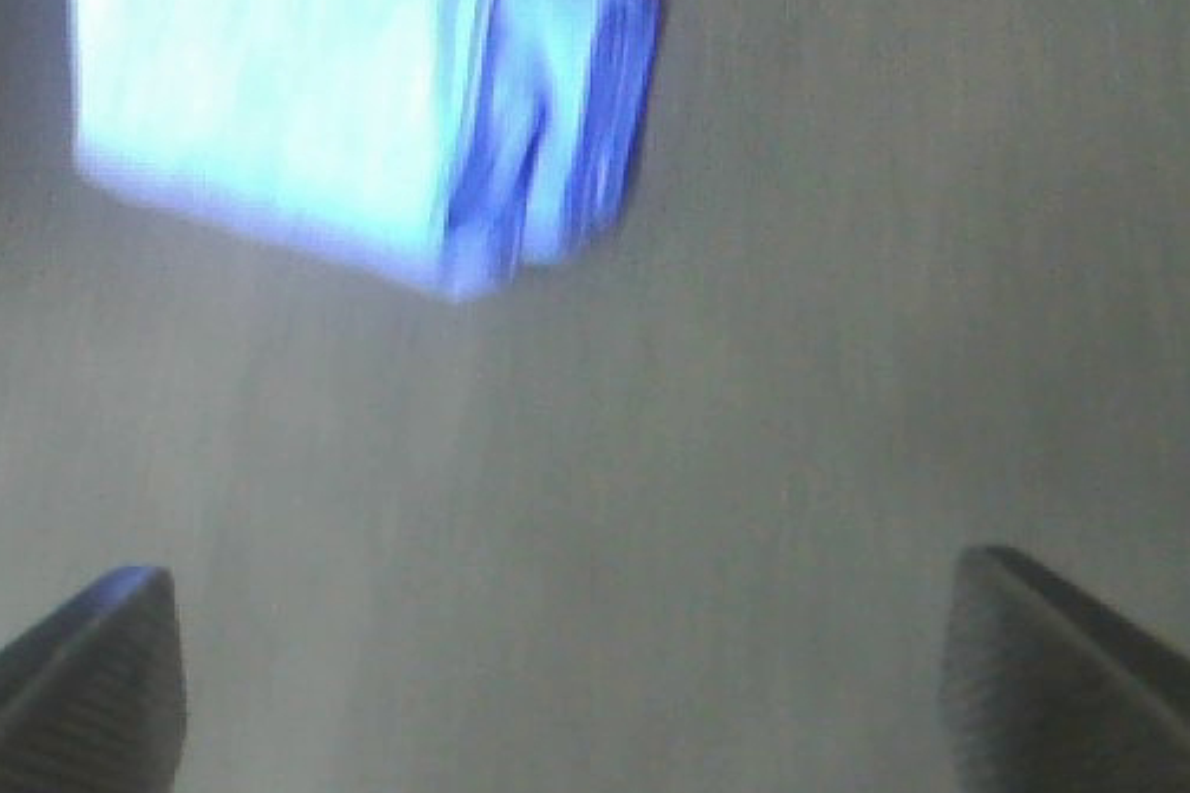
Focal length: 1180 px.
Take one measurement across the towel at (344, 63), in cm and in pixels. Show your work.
Physical span ~ 18.7 cm
Opposite edges: (68, 20), (642, 111)
Apparent span = sqrt((642 - 68)**2 + (111 - 20)**2) = 581 px
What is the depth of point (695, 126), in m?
0.347
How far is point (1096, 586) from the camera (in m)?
0.319
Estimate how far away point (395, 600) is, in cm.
38.6
